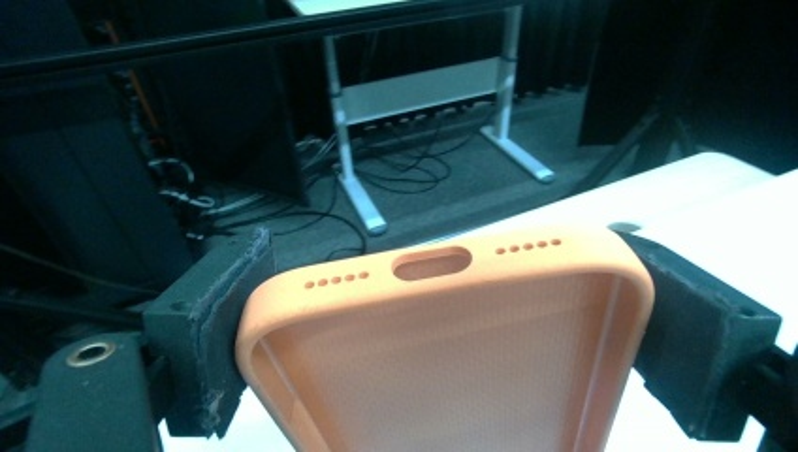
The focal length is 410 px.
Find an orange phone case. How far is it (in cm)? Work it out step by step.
Pixel: (446, 345)
Edges: (237, 344), (640, 337)
Size in pixels = sqrt((640 - 237)**2 + (344 - 337)**2) = 403 px
True size ~ 7.0 cm
Distance from the camera = focal length * true size / size in pixels = 410 * 7.0 / 403 = 7.1 cm
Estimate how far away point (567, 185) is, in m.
1.619
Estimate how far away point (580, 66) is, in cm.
229.1
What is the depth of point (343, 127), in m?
1.556
